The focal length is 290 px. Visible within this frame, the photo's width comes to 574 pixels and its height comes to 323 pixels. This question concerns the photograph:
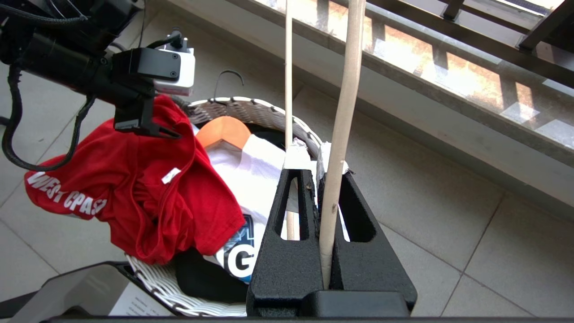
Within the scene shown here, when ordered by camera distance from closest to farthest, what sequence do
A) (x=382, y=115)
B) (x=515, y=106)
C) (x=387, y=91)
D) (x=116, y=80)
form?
(x=116, y=80)
(x=515, y=106)
(x=387, y=91)
(x=382, y=115)

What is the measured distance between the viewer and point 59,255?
0.826 m

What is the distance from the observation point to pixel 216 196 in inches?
17.22

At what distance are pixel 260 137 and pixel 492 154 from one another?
49.7 centimetres

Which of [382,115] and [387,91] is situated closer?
[387,91]

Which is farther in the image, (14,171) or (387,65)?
(14,171)

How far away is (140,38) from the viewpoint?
976 mm

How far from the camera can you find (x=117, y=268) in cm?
53.9

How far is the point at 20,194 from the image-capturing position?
0.893 metres

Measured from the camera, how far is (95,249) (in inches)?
32.04

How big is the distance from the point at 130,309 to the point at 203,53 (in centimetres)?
73.8

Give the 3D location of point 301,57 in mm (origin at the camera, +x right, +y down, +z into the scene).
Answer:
(32, -259, 730)

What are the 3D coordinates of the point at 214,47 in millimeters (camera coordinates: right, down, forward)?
(-235, -362, 930)

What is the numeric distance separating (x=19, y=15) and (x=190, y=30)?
786 millimetres

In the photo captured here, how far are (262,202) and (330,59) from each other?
0.387 m

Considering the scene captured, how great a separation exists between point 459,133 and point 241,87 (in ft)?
1.955

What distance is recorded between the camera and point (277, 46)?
757mm

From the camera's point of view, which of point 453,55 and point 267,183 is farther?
point 453,55

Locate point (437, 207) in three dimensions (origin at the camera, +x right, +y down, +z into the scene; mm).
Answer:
(372, 114, 725)

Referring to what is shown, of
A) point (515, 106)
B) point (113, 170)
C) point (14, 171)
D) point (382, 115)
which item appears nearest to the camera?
point (113, 170)

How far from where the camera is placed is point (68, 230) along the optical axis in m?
0.840

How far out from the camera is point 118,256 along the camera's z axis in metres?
0.799

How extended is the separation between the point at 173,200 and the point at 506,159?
647 mm
